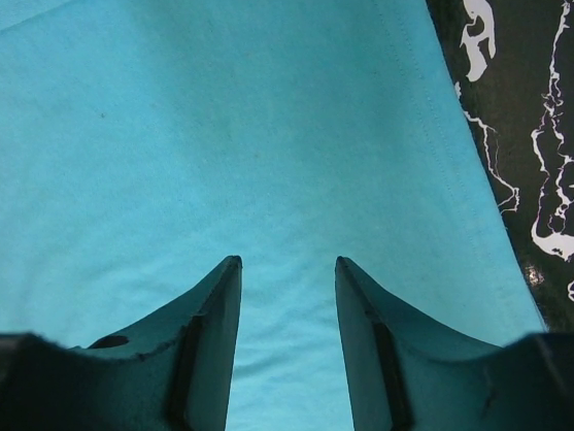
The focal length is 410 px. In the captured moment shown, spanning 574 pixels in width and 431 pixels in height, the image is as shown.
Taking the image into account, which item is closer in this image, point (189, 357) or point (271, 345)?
point (189, 357)

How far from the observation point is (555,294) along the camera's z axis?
0.736 feet

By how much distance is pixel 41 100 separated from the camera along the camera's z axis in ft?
0.61

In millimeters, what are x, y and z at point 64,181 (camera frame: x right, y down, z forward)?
(-114, -17, 207)

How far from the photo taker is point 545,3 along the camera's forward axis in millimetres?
154

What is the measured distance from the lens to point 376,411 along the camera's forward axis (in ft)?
0.27

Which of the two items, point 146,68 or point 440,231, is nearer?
point 146,68

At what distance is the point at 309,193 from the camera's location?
0.661 feet

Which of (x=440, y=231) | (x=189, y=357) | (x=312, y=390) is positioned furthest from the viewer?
(x=312, y=390)

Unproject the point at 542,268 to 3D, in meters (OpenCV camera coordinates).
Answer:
(0.139, 0.029, 0.216)

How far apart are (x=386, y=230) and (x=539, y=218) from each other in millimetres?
76

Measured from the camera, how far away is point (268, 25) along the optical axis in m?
0.16

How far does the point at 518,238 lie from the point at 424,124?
0.276 feet

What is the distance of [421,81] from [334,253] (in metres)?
0.10

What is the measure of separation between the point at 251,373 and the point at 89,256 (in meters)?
0.13

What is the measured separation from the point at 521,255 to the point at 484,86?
96 millimetres

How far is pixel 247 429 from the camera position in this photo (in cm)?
30.8

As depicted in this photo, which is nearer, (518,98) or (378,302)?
(378,302)

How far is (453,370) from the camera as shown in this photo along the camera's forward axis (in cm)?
4.5

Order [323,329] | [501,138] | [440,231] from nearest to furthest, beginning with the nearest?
[501,138] < [440,231] < [323,329]

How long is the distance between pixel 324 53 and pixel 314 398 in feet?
0.75

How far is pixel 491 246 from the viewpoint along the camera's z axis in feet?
0.69

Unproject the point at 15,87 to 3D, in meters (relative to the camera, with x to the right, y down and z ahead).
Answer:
(-0.124, -0.059, 0.183)
